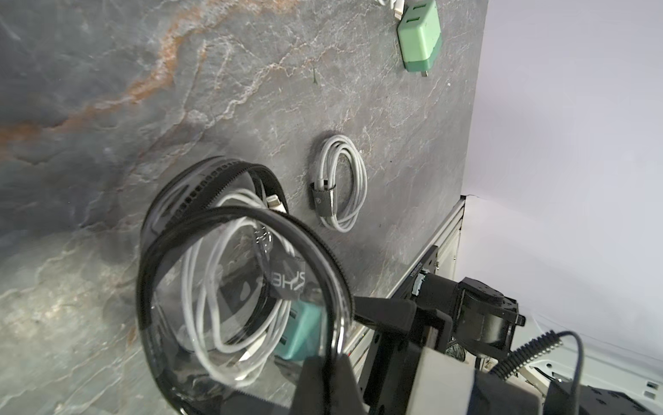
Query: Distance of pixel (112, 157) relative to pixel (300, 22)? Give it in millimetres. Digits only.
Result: 130
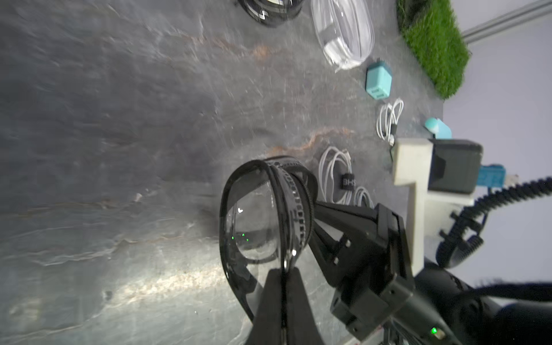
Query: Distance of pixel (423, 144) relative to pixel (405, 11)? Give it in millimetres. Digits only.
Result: 441
